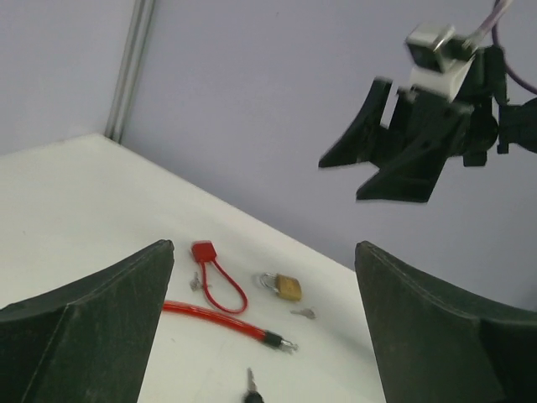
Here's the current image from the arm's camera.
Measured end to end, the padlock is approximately 2.8 inches.
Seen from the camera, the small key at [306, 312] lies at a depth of 20.6 inches.
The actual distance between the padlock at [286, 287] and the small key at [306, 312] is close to 2.0 inches.
